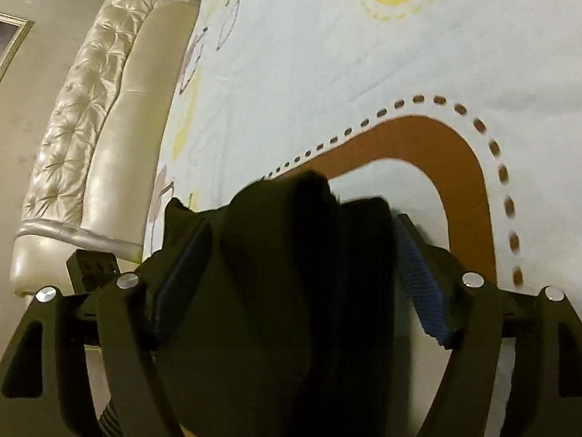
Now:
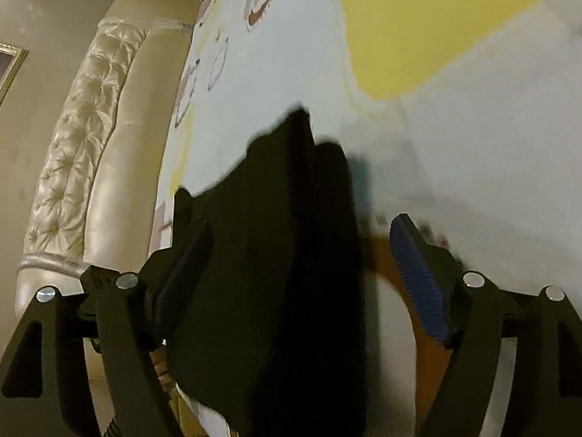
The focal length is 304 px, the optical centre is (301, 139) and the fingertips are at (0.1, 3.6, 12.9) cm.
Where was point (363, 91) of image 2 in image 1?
[379, 2]
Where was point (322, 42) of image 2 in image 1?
out of view
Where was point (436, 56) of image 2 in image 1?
out of view
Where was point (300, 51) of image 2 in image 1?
out of view
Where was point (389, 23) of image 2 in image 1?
out of view
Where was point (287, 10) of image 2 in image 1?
out of view
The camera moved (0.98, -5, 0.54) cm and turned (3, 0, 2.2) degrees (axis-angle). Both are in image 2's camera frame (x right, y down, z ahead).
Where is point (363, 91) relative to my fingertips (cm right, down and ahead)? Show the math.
Same point in image 1: (379, 2)
Lens distortion: too large to triangulate
Depth ~ 17.1 cm
Right of the camera ~ 3.6 cm
Down from the camera ~ -2.8 cm
Offset = (right, down, depth) - fingertips = (3.6, -2.8, 17.1) - (0.1, 3.6, 12.9) = (3.5, -6.4, 4.2) cm
Between the fingers? no
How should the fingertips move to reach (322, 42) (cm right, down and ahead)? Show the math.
Same point in image 1: out of view, so can't triangulate
Depth ~ 23.2 cm
Right of the camera ~ 1.7 cm
Down from the camera ~ -7.6 cm
Offset = (right, down, depth) - fingertips = (1.7, -7.6, 23.2) - (0.1, 3.6, 12.9) = (1.6, -11.2, 10.3) cm
Between the fingers? no
